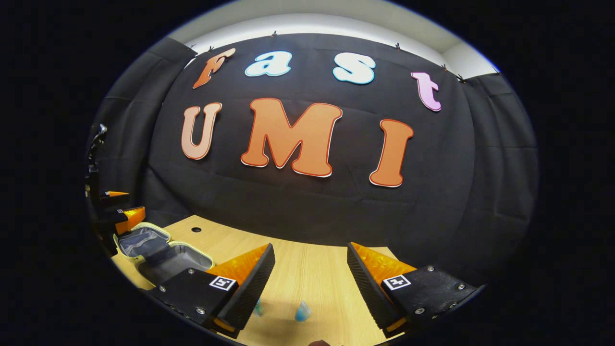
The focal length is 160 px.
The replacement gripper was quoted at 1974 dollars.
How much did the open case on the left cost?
I can't tell that from the photo.
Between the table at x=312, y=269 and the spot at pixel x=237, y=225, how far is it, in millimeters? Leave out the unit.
431
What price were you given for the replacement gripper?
1974 dollars
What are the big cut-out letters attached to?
The black curtain behind the table
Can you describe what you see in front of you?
A fisheye view shows gripper fingers with orange inner surfaces over a wooden table, an open case on the left, and a black curtain behind with colourful letters spelling 'Fast UMI'.
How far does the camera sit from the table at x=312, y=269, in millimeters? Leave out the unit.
500
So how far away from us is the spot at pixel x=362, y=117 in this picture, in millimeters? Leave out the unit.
522
